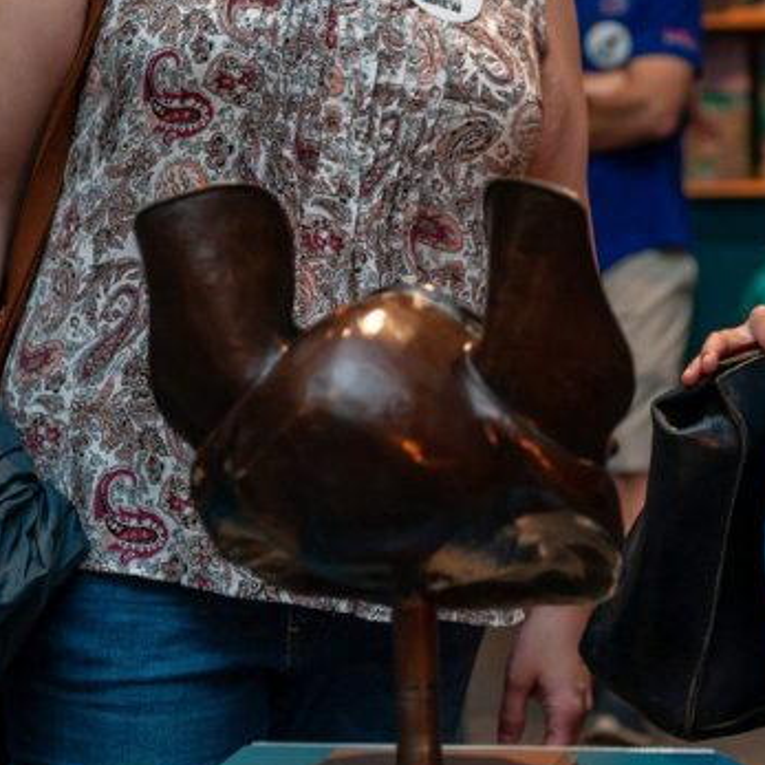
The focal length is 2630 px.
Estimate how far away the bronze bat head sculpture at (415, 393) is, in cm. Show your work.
Endpoints: (149, 380), (635, 380)
True size: about 24.0 cm
Apparent size = 635 - 149 = 486 px
Distance = focal length * true size / apparent size = 2630 * 24.0 / 486 = 129.9 cm
